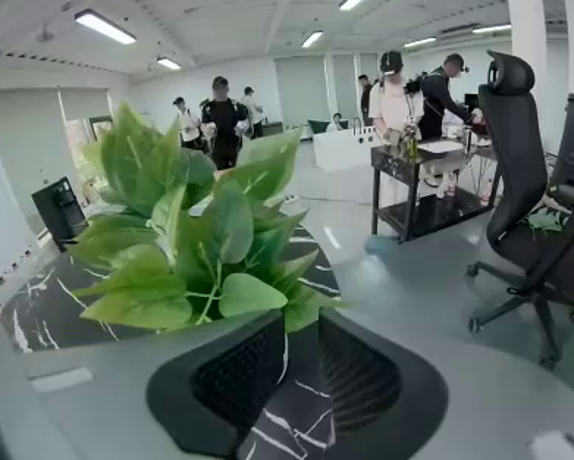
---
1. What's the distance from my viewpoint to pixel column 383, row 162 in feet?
That's 4.6 feet.
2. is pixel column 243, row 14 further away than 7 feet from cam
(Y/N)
Y
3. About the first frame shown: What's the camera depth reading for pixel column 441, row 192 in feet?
Roughly 5.4 feet.
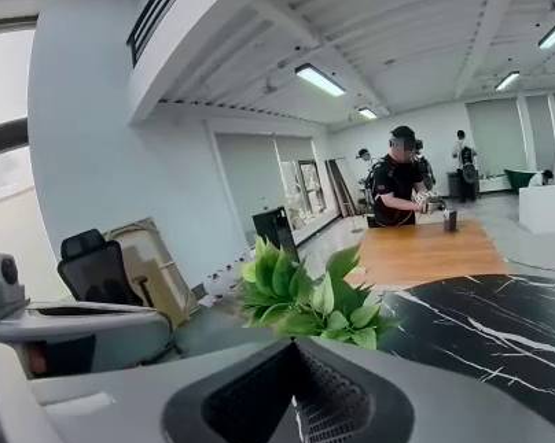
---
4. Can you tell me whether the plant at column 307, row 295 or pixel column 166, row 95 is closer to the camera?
The nearer one is the plant at column 307, row 295.
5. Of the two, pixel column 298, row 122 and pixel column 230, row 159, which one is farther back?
Pixel column 298, row 122 is the farther one.
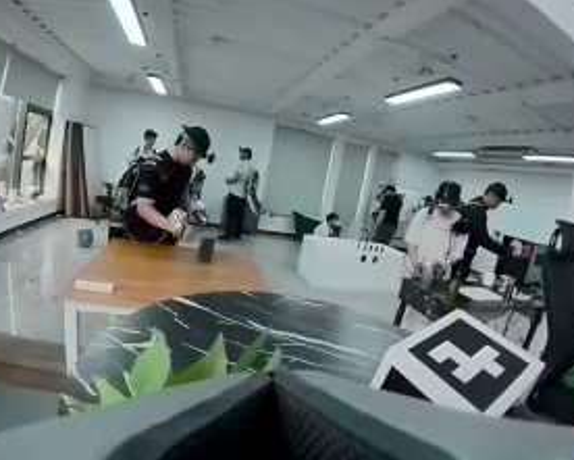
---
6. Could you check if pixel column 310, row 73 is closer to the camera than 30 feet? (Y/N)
Y
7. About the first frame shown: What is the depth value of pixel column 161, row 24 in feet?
Somewhere near 7.6 feet.
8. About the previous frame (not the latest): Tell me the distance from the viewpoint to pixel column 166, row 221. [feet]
It's about 8.2 feet away.
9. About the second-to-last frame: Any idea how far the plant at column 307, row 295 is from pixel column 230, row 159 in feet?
Looks like 11.4 feet.
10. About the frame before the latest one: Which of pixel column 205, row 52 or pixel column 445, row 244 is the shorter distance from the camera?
The nearer one is pixel column 445, row 244.
